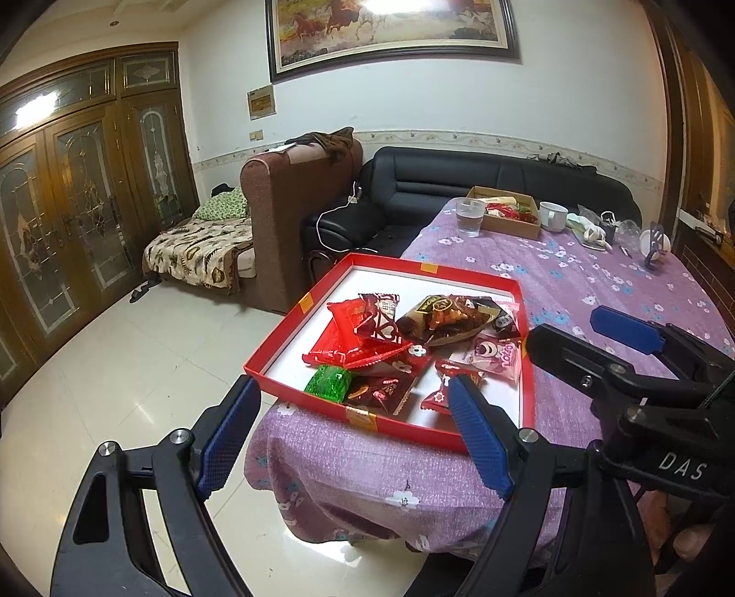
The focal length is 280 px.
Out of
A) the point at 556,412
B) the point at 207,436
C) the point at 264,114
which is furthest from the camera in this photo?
the point at 264,114

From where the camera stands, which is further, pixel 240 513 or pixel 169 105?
pixel 169 105

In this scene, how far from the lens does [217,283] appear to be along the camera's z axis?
1.661 meters

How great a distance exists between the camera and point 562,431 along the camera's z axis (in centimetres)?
18.8

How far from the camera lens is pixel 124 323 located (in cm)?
171.9

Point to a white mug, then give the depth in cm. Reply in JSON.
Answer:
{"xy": [552, 214], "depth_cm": 56.0}

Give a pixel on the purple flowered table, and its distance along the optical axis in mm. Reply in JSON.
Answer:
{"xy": [574, 285], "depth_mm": 389}

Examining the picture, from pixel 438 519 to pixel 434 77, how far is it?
2099 mm

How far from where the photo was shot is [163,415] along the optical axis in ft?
3.490

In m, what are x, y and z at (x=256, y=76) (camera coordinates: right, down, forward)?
(-0.851, -1.977, 1.800)

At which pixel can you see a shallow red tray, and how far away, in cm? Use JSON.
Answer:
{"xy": [293, 321], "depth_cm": 32.1}

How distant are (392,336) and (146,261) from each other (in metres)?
2.647

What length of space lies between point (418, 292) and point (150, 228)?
300.9cm

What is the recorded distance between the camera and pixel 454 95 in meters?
1.407

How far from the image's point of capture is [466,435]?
89mm

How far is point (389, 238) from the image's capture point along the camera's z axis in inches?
59.19

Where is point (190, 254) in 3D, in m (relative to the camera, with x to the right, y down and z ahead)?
(-1.123, -0.323, 1.715)

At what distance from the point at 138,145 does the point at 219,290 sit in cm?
192.8

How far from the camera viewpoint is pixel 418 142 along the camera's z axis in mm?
1692

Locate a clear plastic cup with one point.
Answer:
(469, 217)

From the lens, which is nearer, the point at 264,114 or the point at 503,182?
the point at 503,182

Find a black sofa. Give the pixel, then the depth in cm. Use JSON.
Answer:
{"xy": [459, 183], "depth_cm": 149.1}
